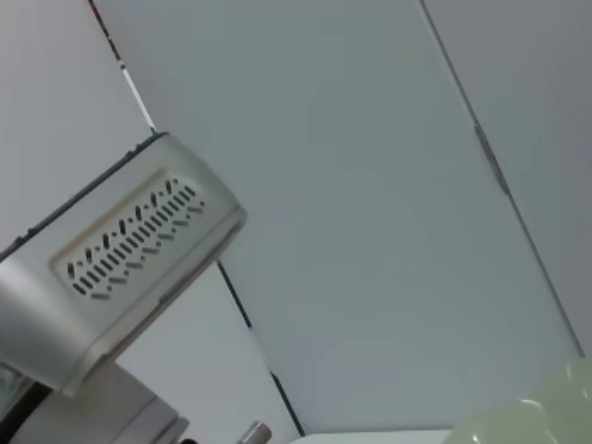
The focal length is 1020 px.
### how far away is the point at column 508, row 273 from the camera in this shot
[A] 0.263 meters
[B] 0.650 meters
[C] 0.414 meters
B

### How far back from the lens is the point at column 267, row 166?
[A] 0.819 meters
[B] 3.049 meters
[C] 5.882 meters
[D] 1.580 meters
A

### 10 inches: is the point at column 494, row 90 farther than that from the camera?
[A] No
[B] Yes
B

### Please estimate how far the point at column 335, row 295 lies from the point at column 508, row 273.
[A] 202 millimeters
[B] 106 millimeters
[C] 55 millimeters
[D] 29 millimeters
A

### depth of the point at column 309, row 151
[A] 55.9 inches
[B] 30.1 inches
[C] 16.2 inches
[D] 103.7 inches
B

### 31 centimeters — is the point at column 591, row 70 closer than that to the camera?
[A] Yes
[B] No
B

